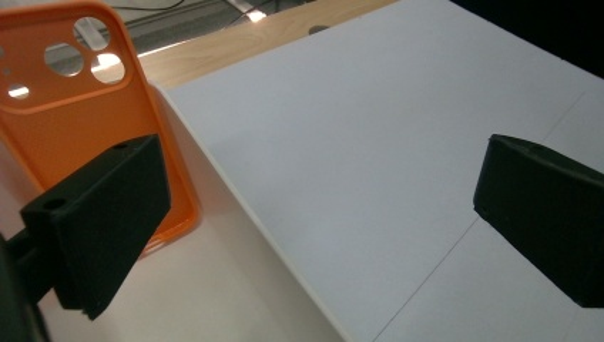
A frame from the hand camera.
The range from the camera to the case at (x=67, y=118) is 6.7 inches.
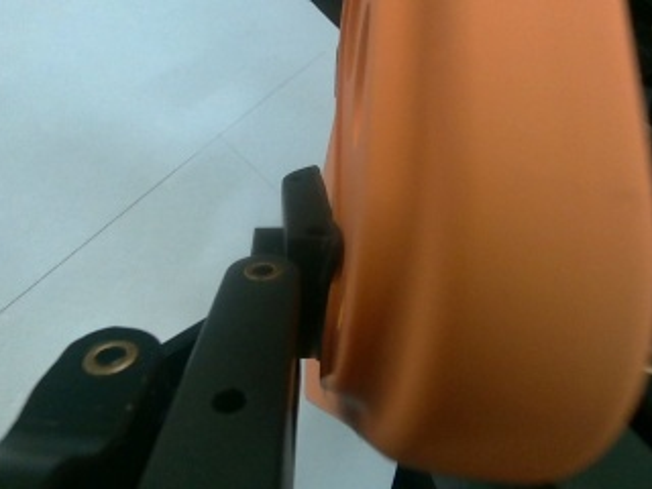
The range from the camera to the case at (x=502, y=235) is 2.1 inches.
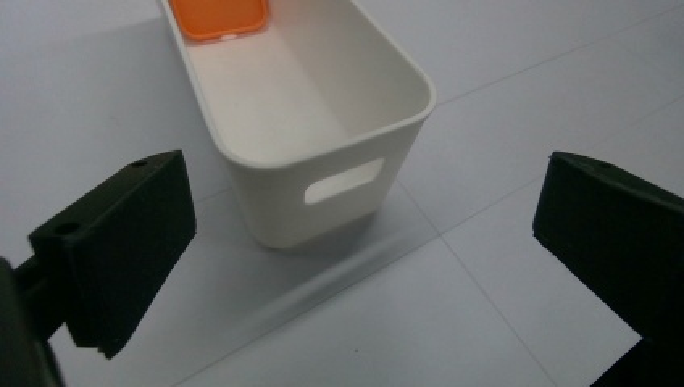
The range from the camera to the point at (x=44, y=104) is 9.9 inches.
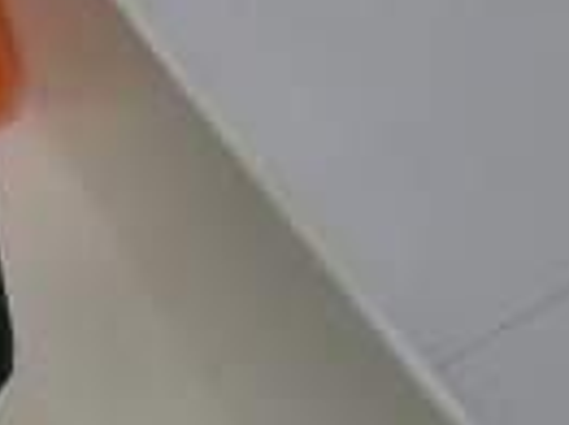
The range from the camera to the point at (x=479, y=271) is 11.0 inches.
